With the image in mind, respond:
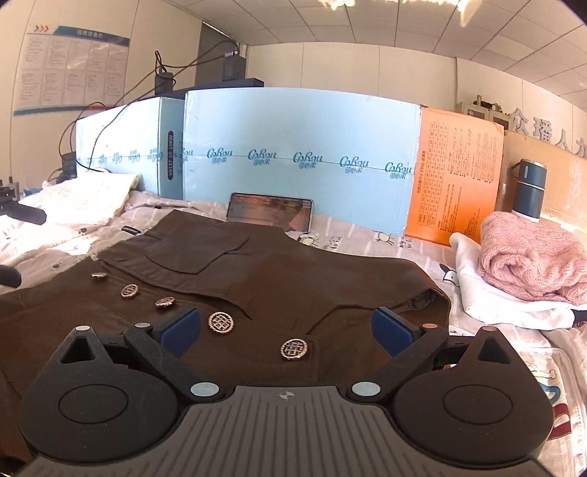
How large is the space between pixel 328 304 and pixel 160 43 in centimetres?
326.9

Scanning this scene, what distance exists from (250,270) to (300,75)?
422.6cm

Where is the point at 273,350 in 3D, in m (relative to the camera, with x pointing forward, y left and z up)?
(0.195, 0.009, -0.079)

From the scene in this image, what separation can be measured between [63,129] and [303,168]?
224.8 cm

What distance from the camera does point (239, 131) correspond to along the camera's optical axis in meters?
0.48

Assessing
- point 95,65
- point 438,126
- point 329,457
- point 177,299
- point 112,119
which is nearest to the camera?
point 329,457

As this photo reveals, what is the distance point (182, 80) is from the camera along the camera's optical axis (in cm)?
271.8

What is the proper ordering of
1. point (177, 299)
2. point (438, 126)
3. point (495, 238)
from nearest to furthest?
point (177, 299)
point (495, 238)
point (438, 126)

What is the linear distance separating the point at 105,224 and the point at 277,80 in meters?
4.14

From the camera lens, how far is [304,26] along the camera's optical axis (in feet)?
9.26

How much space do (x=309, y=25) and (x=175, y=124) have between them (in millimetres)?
3502

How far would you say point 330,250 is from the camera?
39.1 cm

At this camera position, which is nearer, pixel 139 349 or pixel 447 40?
pixel 139 349

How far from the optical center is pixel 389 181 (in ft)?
1.57

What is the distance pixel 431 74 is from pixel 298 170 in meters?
4.00

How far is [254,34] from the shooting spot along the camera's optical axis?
317.3 cm

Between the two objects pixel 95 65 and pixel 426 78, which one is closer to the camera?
pixel 95 65

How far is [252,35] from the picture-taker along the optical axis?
3200 mm

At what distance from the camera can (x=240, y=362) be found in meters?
0.18

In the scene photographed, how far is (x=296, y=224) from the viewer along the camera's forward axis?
1.617 feet

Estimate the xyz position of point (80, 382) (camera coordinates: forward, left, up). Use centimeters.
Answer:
(4.6, 5.0, -3.3)

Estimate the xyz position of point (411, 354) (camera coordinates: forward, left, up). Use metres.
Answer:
(0.068, -0.036, -0.032)

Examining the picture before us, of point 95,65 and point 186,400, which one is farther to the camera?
point 95,65
